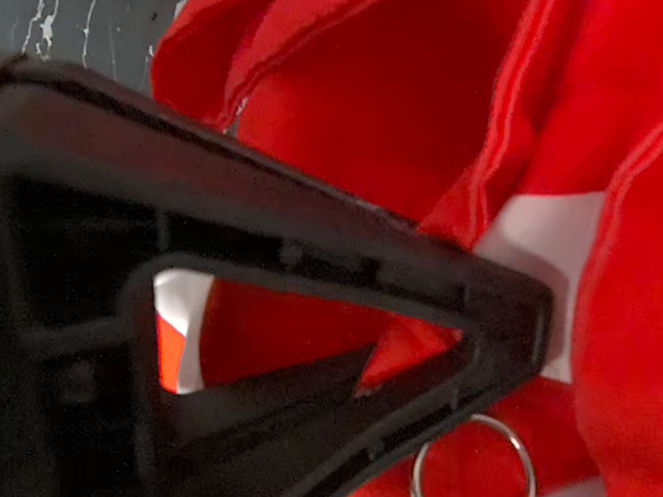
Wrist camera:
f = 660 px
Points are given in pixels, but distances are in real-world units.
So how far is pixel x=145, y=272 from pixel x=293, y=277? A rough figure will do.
17 mm
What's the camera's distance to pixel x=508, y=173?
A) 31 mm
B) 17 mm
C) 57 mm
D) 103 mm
D
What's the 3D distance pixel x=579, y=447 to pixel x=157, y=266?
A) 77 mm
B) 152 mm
A
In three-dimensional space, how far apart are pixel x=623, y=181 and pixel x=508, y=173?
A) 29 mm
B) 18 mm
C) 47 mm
B
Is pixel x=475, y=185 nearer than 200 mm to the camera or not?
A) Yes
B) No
A
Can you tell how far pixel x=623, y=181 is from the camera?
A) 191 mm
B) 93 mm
B
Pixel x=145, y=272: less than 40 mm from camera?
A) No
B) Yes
A
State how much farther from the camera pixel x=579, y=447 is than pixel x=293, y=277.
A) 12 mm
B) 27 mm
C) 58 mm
B
